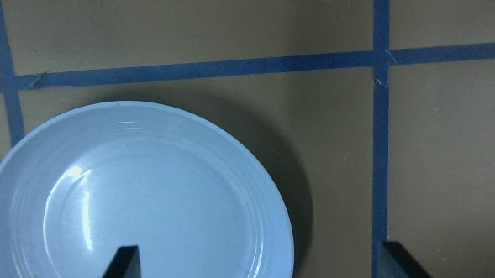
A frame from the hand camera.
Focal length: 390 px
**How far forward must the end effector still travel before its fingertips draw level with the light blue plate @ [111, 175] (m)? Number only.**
0.096

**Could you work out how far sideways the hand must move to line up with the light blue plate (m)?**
left by 0.088

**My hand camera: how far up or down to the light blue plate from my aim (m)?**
up by 0.006

